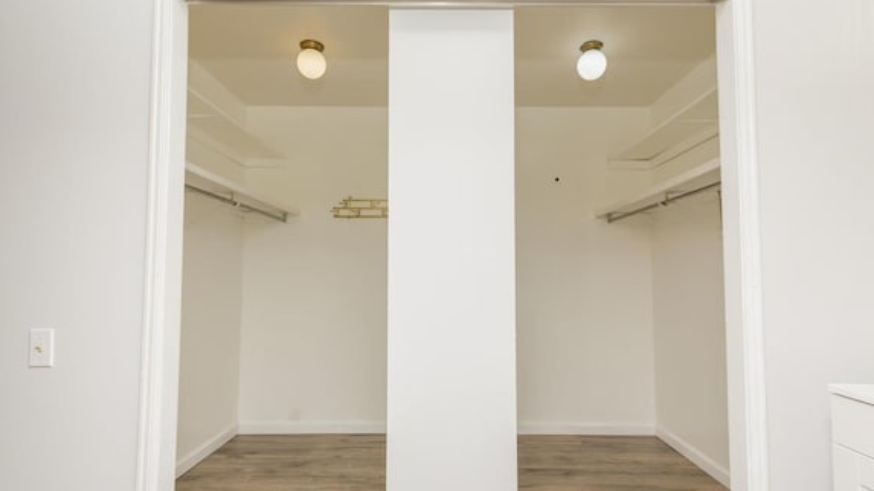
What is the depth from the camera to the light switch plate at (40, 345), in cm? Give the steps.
Opposite edges: (41, 328), (41, 368)
Real size parallel to the image plane ≈ 12.5 cm
Apparent size = 368 - 328 = 40 px
Focal length ≈ 450 px
Distance from the camera = focal length · real size / apparent size = 450 · 12.5 / 40 = 140.6 cm
